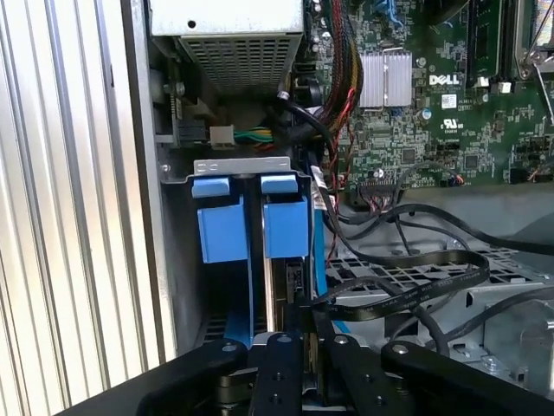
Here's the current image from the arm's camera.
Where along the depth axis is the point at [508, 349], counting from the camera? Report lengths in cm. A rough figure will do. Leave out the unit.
22

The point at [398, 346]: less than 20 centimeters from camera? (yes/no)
yes

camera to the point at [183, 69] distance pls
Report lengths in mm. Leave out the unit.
174

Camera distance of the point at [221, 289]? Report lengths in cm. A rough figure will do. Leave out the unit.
27

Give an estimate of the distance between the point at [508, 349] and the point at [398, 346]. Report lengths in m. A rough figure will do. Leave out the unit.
0.17

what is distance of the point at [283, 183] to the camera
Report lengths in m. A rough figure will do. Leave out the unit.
0.16

